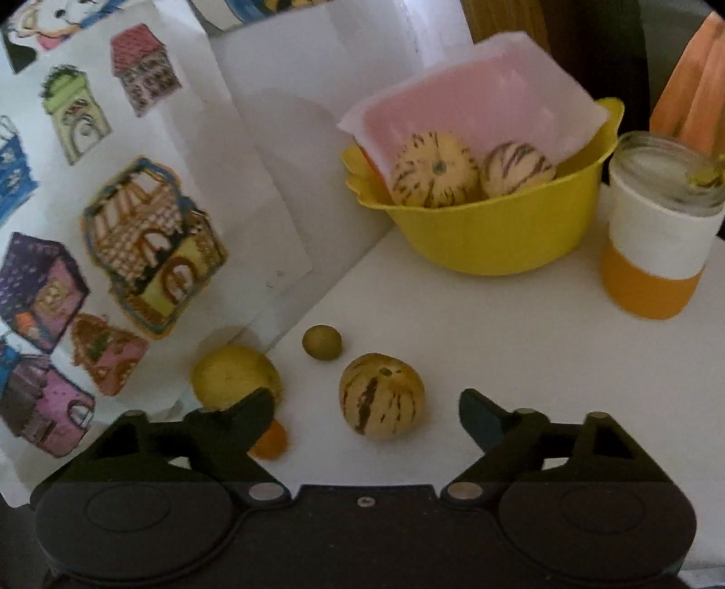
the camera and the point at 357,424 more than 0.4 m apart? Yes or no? no
